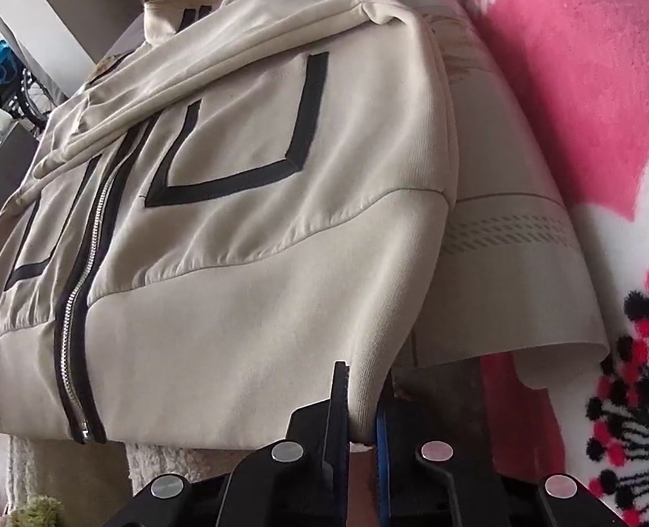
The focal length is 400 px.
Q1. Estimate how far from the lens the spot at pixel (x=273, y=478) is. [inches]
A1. 3 in from the camera.

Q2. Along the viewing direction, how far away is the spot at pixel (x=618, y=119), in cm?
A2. Close to 13 cm.

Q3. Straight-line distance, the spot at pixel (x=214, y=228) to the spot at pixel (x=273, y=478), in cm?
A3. Just about 16 cm.

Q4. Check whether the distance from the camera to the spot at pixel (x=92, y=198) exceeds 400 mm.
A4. No

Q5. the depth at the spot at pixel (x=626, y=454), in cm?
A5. Somewhere near 10 cm.

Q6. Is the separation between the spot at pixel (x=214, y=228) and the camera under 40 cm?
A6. Yes

